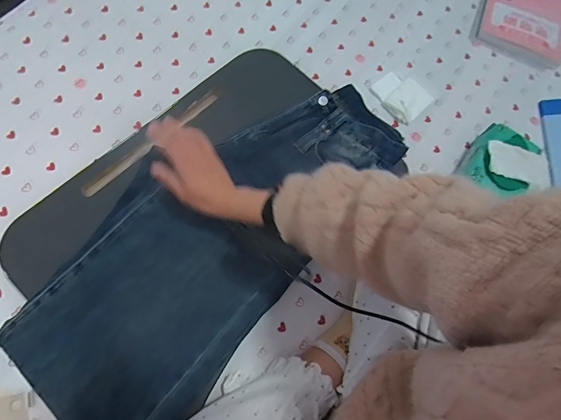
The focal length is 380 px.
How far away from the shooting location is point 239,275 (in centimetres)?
55.2

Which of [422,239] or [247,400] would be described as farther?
[247,400]

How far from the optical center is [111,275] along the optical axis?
0.526 m

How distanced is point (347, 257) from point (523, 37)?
0.709 metres

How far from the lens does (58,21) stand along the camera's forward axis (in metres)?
0.702

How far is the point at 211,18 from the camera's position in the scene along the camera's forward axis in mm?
756

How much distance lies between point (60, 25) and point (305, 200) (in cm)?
62.5

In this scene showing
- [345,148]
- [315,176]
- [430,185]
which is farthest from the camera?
[345,148]

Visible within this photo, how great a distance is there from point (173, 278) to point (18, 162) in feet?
1.097

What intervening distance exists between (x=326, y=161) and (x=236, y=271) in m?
0.237

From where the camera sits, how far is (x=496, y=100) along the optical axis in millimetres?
788

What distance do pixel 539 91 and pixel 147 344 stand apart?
88.7 centimetres

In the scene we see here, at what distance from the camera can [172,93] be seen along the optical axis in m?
0.692

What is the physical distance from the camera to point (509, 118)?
803 millimetres

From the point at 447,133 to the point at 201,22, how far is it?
21.15 inches

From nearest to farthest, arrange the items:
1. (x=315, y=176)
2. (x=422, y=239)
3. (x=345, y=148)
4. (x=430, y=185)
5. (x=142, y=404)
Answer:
(x=422, y=239), (x=430, y=185), (x=315, y=176), (x=142, y=404), (x=345, y=148)

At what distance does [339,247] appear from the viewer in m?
0.412

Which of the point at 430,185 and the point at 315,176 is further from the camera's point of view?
the point at 315,176

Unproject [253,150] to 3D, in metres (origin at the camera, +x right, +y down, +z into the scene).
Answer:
(-0.047, -0.101, 0.637)

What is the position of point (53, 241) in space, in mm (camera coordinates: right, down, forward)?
(-345, 47, 556)

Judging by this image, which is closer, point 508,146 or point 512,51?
point 508,146

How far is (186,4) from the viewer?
0.758m

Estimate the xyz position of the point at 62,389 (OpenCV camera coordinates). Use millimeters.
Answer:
(-276, 227, 464)
